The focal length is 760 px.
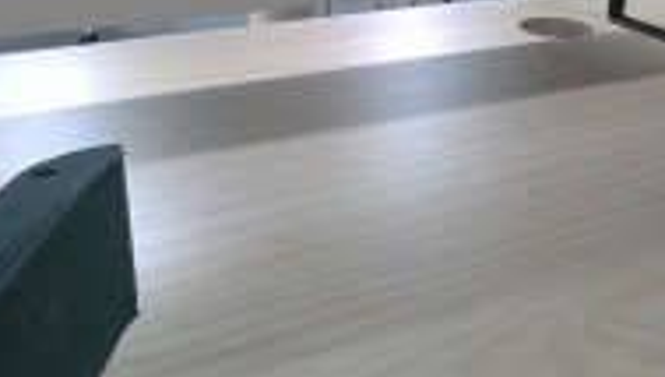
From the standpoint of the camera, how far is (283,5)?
4.990 feet

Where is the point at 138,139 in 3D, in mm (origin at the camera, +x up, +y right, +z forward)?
(22, -85, 342)

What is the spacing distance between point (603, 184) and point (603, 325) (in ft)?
0.317

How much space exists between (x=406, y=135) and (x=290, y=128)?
54mm

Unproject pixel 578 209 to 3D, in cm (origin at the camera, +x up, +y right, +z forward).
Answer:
(-0.8, 9.1, 27.9)

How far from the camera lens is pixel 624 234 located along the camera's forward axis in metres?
0.263

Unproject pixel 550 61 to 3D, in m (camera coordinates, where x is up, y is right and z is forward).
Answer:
(0.075, 0.130, 0.443)

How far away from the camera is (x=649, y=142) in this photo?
1.098 feet

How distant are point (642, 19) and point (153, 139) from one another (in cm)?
37.4

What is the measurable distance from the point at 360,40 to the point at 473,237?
0.246 meters

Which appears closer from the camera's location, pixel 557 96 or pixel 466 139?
pixel 466 139

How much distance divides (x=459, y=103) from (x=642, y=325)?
0.185 meters

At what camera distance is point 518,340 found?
21.2 cm

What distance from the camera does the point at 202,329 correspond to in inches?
8.59

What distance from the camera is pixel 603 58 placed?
1.485ft

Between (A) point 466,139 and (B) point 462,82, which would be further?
(B) point 462,82

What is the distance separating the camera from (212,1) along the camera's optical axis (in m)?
1.461

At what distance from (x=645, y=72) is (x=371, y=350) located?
295mm

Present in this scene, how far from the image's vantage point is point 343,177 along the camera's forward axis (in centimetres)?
30.5

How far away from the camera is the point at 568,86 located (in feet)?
1.326
